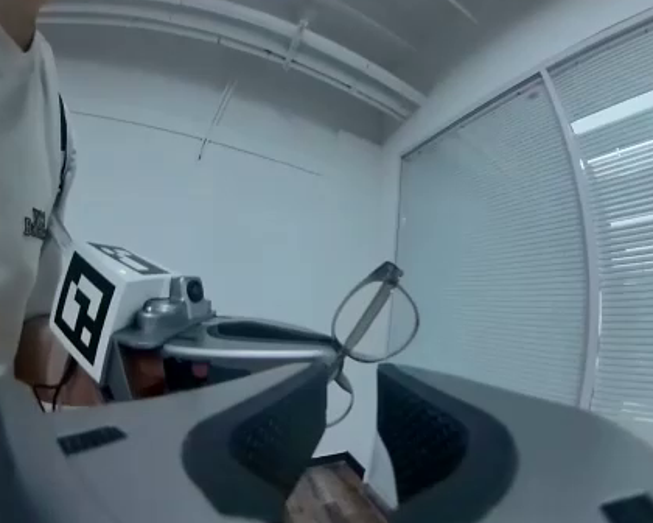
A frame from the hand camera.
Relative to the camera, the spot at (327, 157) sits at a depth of 172.3cm.
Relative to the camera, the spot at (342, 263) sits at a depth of 164.1cm.
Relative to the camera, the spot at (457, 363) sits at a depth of 95.2cm.
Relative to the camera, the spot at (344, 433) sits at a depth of 144.8cm.
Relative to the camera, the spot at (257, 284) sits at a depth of 143.4cm.
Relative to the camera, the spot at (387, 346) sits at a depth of 142.8cm.
